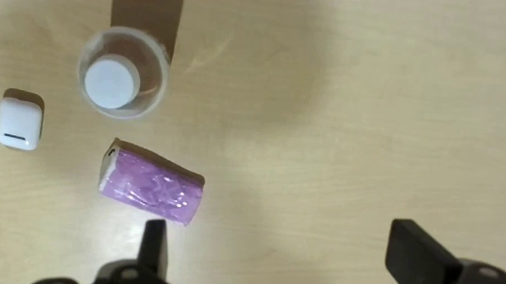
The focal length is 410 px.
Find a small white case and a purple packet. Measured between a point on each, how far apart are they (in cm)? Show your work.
Small white case: at (20, 123), depth: about 43.8 cm
Purple packet: at (153, 186), depth: about 47.2 cm
Offset in the image plane: about 15.3 cm
Depth offset = 47.2 - 43.8 = 3.4 cm
Straight-line distance = sqrt(offset in the image plane^2 + depth offset^2) = sqrt(15.3^2 + 3.4^2) = 15.7 cm
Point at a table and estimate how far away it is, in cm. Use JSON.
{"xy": [318, 178], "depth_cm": 50.2}
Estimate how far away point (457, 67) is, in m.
0.462
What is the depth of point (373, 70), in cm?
45.8
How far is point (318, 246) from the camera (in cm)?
53.7
